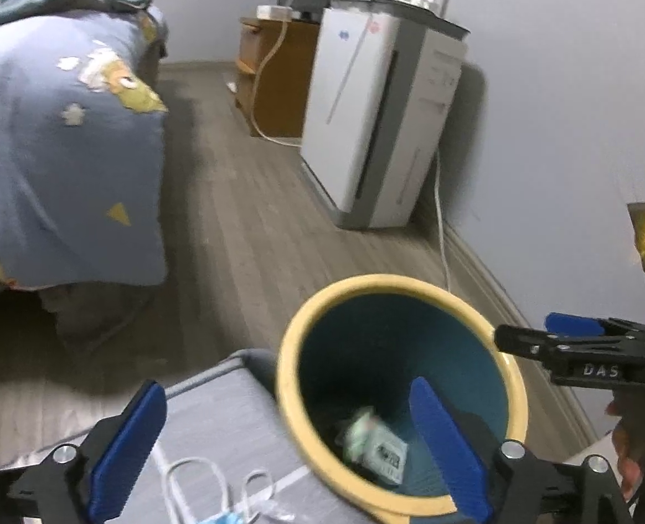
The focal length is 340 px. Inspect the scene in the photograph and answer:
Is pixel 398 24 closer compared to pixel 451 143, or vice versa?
pixel 398 24

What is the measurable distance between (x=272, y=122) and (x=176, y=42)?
1.796m

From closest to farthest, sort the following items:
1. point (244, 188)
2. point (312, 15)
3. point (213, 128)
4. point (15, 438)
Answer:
point (15, 438), point (244, 188), point (312, 15), point (213, 128)

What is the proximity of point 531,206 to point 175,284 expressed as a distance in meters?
0.781

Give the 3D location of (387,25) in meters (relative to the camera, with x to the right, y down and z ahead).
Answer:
(0.147, -0.492, 0.578)

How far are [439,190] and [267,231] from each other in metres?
0.492

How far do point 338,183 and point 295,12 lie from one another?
31.61 inches

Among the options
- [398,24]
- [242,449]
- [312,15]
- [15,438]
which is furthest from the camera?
[312,15]

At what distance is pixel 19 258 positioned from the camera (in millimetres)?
300

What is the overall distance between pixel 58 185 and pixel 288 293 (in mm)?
486

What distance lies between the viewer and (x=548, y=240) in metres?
0.611

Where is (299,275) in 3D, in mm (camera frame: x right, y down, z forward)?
(-51, 30, 748)

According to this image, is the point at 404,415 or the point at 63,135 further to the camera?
the point at 404,415

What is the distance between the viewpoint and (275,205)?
93.9cm

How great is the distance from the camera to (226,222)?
836 mm

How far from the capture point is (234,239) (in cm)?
79.4

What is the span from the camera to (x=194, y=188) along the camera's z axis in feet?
3.062

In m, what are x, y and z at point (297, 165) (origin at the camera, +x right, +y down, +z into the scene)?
(-0.085, -0.341, 1.168)

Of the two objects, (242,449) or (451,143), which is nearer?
(242,449)

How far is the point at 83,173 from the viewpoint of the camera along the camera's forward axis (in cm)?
31.6

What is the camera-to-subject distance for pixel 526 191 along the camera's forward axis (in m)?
0.650

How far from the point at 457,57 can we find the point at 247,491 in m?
0.881

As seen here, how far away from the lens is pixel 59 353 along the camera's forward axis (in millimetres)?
463
